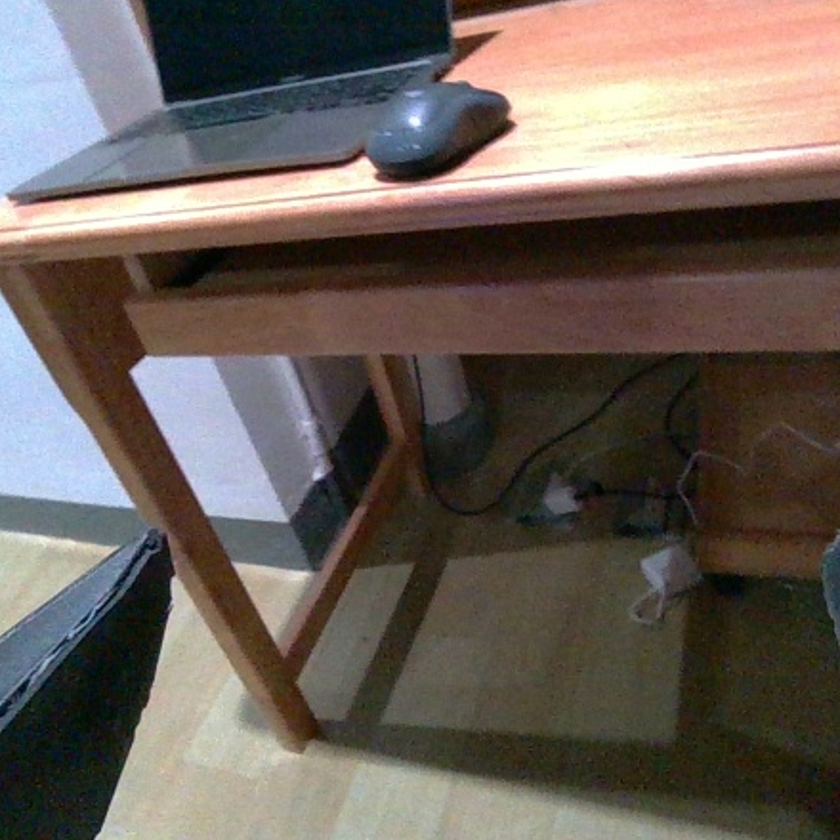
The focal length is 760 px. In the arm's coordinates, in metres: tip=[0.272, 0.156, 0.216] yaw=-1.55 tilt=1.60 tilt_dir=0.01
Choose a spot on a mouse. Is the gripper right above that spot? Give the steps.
Mouse: pixel (432, 125)
Going straight down, the gripper lands at: (554, 818)
Gap right in the picture ~ -0.008 m
Gap up in the picture ~ 0.338 m
Picture right, in the arm's axes = (cos(yaw), sin(yaw)) = (cos(-1.55), sin(-1.55)) = (0.021, -1.000)
Picture up, in the arm's axes = (-sin(yaw), cos(yaw)) = (1.000, 0.021)
Move = gap right * picture right + gap up * picture up = -0.008 * (0.021, -1.000) + 0.338 * (1.000, 0.021) = (0.338, 0.015) m
New position = tip + move = (0.272, 0.156) + (0.338, 0.015) = (0.610, 0.171) m
Distance to move = sqrt(0.338**2 + 0.015**2) = 0.338 m
Lined up (within 0.02 m)? 0.338 >= 0.02, so no
